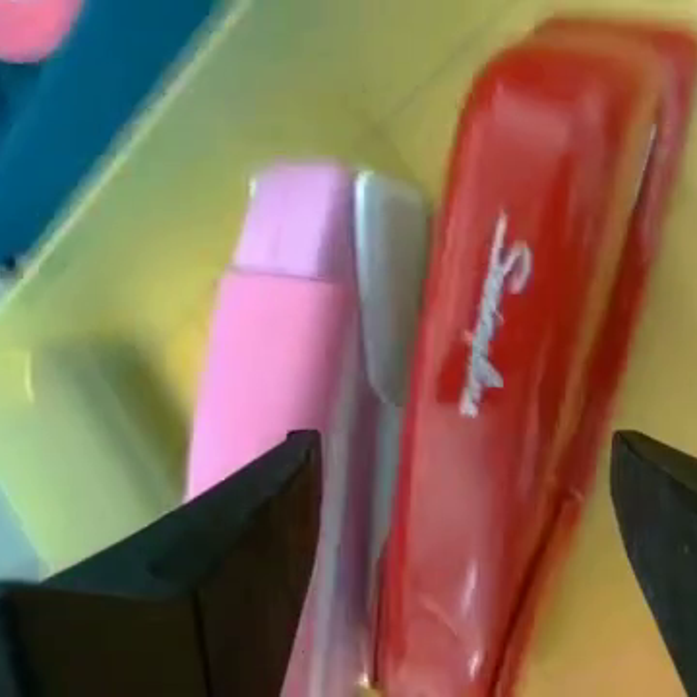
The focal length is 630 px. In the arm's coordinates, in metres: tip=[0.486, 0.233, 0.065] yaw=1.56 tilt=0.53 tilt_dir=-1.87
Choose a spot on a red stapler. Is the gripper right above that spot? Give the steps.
Red stapler: at (537, 330)
Where the gripper would land: (494, 447)
Offset right in the picture ≈ 0.008 m
Offset up in the picture ≈ 0.023 m
Picture right, in the arm's axes = (cos(yaw), sin(yaw)) = (cos(1.56), sin(1.56)) = (0.011, 1.000)
Picture up, in the arm's axes = (-sin(yaw), cos(yaw)) = (-1.000, 0.011)
Move = offset right * picture right + offset up * picture up = 0.008 * (0.011, 1.000) + 0.023 * (-1.000, 0.011) = (-0.023, 0.008) m
Target = tip + move = (0.486, 0.233) + (-0.023, 0.008) = (0.463, 0.241) m
Distance to move = sqrt((-0.023)^2 + 0.008^2) = 0.024 m
Lined up (within 0.02 m)? 0.024 >= 0.02, so no
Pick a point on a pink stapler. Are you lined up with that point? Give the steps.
Pink stapler: at (277, 330)
Where the gripper would land: (494, 447)
Offset right in the picture ≈ -0.051 m
Offset up in the picture ≈ 0.018 m
Picture right, in the arm's axes = (cos(yaw), sin(yaw)) = (cos(1.56), sin(1.56)) = (0.011, 1.000)
Picture up, in the arm's axes = (-sin(yaw), cos(yaw)) = (-1.000, 0.011)
Move = offset right * picture right + offset up * picture up = -0.051 * (0.011, 1.000) + 0.018 * (-1.000, 0.011) = (-0.019, -0.051) m
Target = tip + move = (0.486, 0.233) + (-0.019, -0.051) = (0.467, 0.182) m
Distance to move = sqrt((-0.019)^2 + (-0.051)^2) = 0.054 m
Lined up (within 0.02 m)? 0.054 >= 0.02, so no
